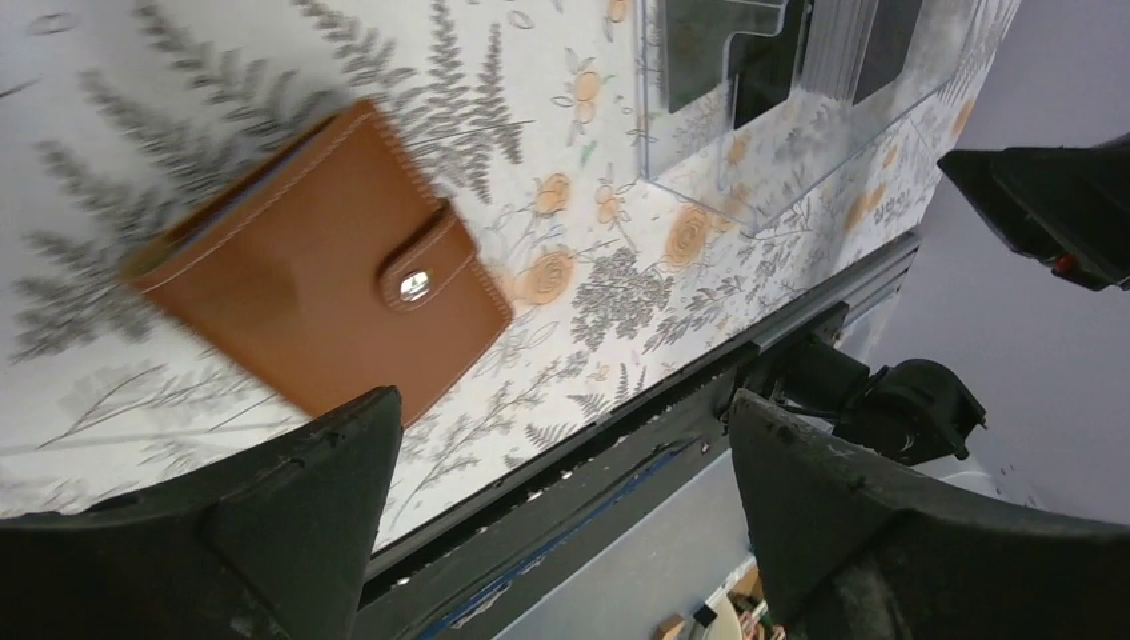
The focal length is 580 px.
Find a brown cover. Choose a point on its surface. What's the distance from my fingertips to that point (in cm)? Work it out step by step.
Where the fingertips would meet: at (559, 398), depth ≈ 14.9 cm
Brown cover: at (280, 279), depth ≈ 15.6 cm
Ahead = object depth - fingertip depth = 15.6 - 14.9 = 0.7 cm
Right of the fingertips ≈ -7.7 cm
Down from the fingertips ≈ -3.2 cm
Distance = √(ahead² + right² + down²) = √(0.7² + (-7.7)² + (-3.2)²) = 8.4 cm
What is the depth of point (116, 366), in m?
0.155
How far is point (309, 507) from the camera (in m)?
0.097
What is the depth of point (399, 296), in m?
0.183
